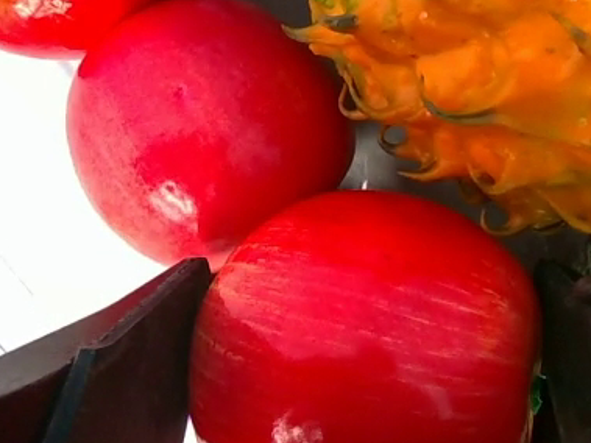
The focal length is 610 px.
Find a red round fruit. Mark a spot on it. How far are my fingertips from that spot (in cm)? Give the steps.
Where the fingertips would meet: pixel (370, 275), depth: about 14.9 cm
Red round fruit: pixel (365, 345), depth: about 10.5 cm
Ahead = object depth - fingertip depth = 10.5 - 14.9 = -4.4 cm
Right of the fingertips: about 0.0 cm
Down from the fingertips: about 0.6 cm
Straight-line distance = sqrt(ahead^2 + right^2 + down^2) = sqrt((-4.4)^2 + 0.0^2 + 0.6^2) = 4.4 cm
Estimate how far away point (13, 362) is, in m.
0.086
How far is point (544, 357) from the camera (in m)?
0.121
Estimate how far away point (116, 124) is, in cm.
15.5
